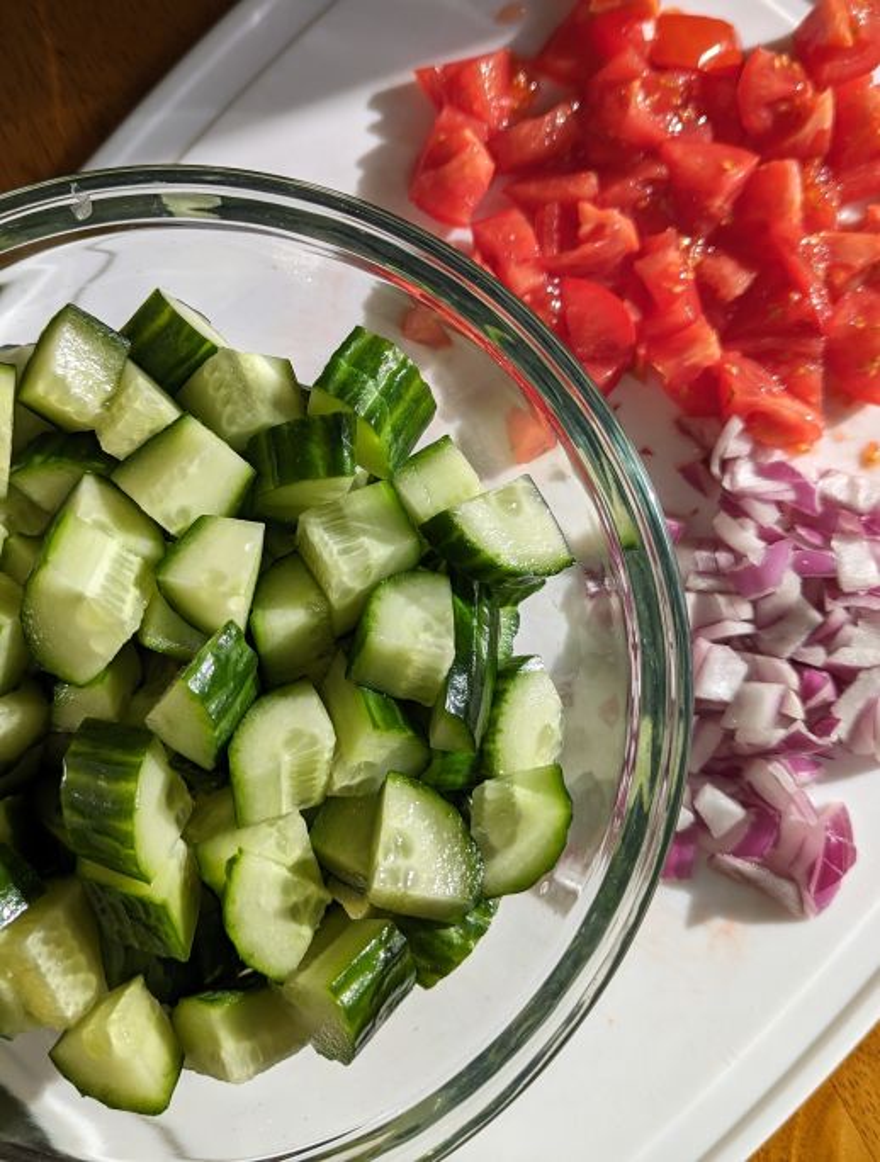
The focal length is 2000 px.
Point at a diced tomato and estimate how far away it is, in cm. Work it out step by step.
Location: (479, 87)
Edge pixels: (417, 78), (534, 92)
Apparent size = √((534 − 417)² + (92 − 78)²) = 118 px
Real size ≈ 2.8 cm
Depth = focal length × real size ÷ apparent size = 2000 × 2.8 ÷ 118 = 47.5 cm
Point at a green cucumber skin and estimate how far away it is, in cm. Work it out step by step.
Location: (381, 393)
Edge pixels: (345, 338), (413, 445)
Apparent size = √((413 − 345)² + (445 − 338)²) = 127 px
Real size ≈ 2.6 cm
Depth = focal length × real size ÷ apparent size = 2000 × 2.6 ÷ 127 = 40.9 cm
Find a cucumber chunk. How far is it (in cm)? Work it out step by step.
Location: (82, 600)
Edge pixels: (70, 682), (92, 525)
Apparent size = √((92 − 70)² + (682 − 525)²) = 159 px
Real size ≈ 3.0 cm
Depth = focal length × real size ÷ apparent size = 2000 × 3.0 ÷ 159 = 37.7 cm
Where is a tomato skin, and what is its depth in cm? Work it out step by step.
Location: (452, 169)
Edge pixels: (444, 221), (461, 114)
Apparent size = √((461 − 444)² + (221 − 114)²) = 108 px
Real size ≈ 2.6 cm
Depth = focal length × real size ÷ apparent size = 2000 × 2.6 ÷ 108 = 48.1 cm
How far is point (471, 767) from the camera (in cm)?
39.2
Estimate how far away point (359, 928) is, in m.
0.384
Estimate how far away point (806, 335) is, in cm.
47.9
